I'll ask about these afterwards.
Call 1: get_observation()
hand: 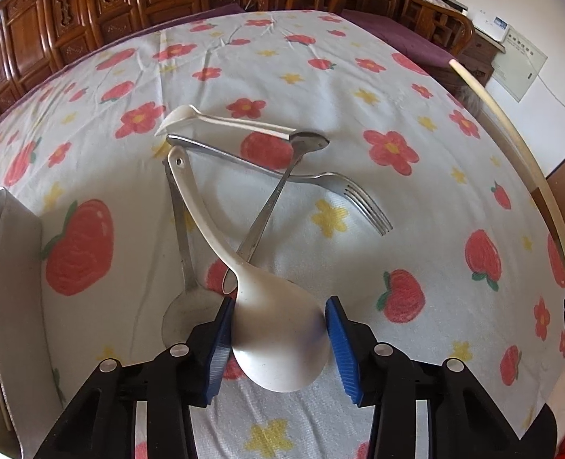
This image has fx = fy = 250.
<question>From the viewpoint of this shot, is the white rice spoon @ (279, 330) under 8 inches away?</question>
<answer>yep</answer>
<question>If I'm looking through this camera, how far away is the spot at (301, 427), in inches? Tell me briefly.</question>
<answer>That's 4.1 inches.</answer>
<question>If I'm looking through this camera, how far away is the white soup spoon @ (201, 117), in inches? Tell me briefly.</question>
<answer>The camera is 7.9 inches from the white soup spoon @ (201, 117).</answer>
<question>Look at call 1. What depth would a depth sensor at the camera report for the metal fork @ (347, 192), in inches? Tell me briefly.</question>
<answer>Somewhere near 6.7 inches.</answer>
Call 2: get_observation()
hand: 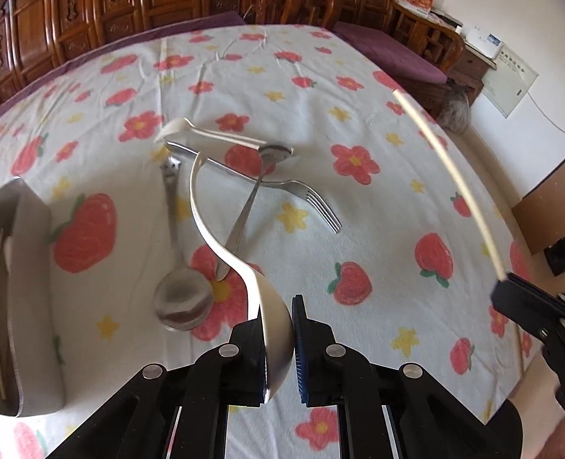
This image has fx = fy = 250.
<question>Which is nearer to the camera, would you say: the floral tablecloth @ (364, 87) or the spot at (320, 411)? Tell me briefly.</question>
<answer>Going with the spot at (320, 411).</answer>
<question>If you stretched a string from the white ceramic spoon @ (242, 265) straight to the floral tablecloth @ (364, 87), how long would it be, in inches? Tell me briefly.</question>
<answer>Close to 14.0 inches.</answer>
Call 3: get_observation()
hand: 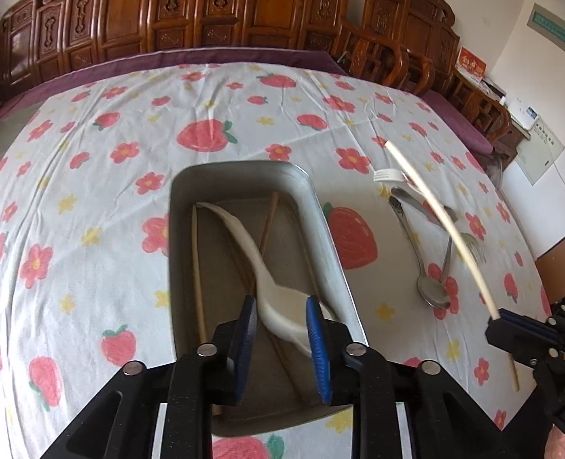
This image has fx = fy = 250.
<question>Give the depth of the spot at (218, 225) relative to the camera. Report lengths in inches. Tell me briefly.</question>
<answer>Approximately 9.3 inches.</answer>
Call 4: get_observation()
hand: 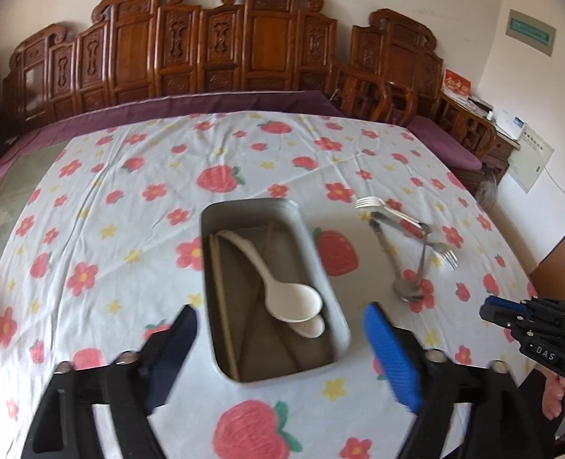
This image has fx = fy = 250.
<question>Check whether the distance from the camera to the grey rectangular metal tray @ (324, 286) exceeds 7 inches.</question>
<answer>yep</answer>
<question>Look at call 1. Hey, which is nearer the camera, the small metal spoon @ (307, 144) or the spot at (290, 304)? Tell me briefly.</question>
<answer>It's the spot at (290, 304).</answer>
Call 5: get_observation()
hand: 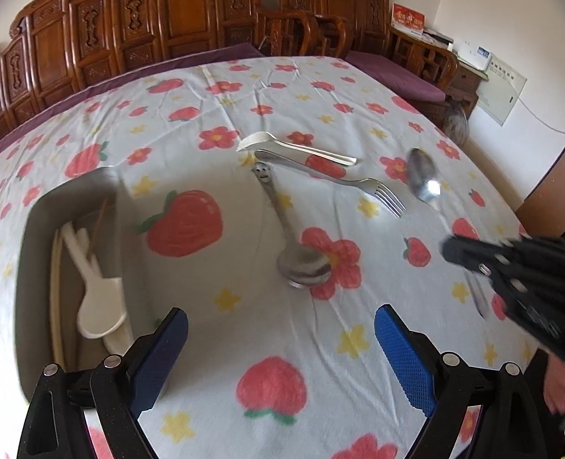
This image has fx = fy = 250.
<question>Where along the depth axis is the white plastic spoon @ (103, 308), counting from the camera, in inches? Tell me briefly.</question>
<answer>Roughly 5.8 inches.</answer>
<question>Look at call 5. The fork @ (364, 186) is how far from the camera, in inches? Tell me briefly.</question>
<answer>The camera is 10.4 inches from the fork @ (364, 186).</answer>
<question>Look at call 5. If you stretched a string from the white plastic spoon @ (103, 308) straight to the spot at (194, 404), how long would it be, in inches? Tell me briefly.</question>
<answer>Looks like 3.9 inches.</answer>
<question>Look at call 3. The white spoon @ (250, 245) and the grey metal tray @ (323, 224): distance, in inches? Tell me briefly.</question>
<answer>About 2.6 inches, straight-line.</answer>
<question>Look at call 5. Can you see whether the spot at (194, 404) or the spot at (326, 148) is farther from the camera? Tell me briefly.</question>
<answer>My answer is the spot at (326, 148).</answer>
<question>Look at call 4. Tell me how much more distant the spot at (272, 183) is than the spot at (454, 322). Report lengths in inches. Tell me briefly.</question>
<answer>Around 5.8 inches deeper.</answer>
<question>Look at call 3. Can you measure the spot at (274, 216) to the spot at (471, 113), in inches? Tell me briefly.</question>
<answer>Roughly 58.5 inches.</answer>
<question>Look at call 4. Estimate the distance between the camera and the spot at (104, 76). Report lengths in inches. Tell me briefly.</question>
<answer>I'd say 33.8 inches.</answer>
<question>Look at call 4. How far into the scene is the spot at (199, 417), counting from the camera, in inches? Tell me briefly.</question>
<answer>Close to 7.0 inches.</answer>
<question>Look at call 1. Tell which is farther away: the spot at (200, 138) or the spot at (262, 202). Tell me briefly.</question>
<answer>Farther: the spot at (200, 138)</answer>
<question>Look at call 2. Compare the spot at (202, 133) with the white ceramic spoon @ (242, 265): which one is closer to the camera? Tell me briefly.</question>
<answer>The white ceramic spoon @ (242, 265), it seems.</answer>
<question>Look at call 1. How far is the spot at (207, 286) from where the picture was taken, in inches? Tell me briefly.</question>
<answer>I'd say 5.4 inches.</answer>
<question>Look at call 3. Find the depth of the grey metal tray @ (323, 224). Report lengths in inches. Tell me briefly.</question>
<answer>7.8 inches from the camera.</answer>
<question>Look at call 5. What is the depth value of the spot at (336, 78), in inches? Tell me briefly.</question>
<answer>That's 19.1 inches.</answer>
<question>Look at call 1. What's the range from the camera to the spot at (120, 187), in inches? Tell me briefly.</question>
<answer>That's 6.5 inches.</answer>
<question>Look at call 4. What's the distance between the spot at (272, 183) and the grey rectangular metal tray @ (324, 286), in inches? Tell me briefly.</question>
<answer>Somewhere around 9.1 inches.</answer>
